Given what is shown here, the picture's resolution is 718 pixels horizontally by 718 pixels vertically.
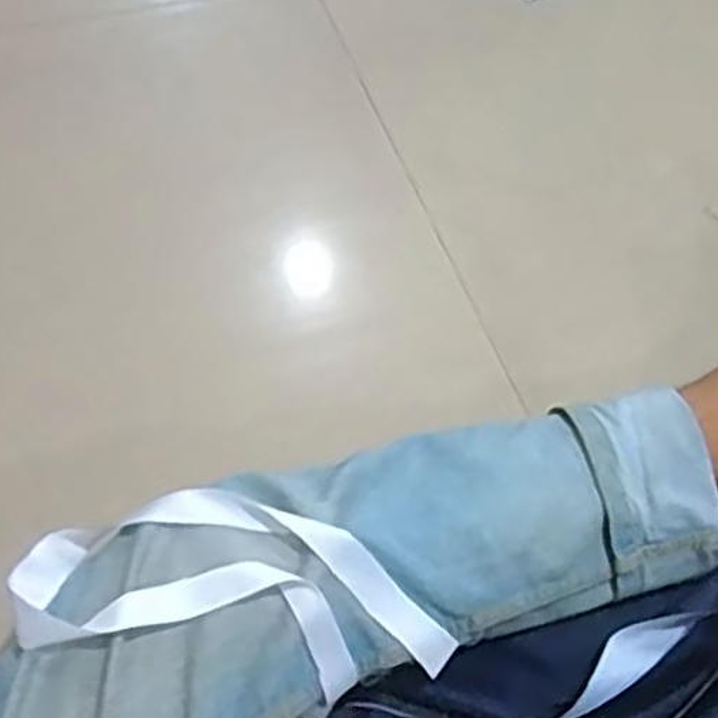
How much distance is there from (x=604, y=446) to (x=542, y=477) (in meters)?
0.044

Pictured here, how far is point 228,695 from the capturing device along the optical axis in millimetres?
454

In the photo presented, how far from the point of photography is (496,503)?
53.1 cm

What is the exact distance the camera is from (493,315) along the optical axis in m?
0.712

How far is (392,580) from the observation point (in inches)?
19.49

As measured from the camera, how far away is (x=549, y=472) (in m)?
0.553

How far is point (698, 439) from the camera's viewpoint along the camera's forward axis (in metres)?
0.583

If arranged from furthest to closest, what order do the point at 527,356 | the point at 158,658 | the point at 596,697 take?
the point at 527,356
the point at 596,697
the point at 158,658

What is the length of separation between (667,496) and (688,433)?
4.9 cm

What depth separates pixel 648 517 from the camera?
0.551 metres

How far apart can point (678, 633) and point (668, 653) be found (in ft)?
0.051

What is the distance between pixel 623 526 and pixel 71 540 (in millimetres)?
305

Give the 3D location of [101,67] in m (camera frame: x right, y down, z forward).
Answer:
(-0.213, -0.242, 0.852)

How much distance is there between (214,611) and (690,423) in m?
0.317

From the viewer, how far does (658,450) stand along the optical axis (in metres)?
0.568

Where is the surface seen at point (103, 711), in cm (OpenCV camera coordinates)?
(-11.6, 16.1, 43.6)

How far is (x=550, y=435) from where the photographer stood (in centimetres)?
58.2

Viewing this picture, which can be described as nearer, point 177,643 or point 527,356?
point 177,643

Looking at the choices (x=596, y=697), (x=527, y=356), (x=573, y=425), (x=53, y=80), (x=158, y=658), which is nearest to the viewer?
(x=158, y=658)

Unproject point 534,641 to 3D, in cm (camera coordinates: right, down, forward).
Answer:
(10.4, 16.7, 54.6)

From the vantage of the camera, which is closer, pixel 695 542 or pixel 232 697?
pixel 232 697

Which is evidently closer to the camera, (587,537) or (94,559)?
(94,559)

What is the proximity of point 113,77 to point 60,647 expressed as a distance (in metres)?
0.546
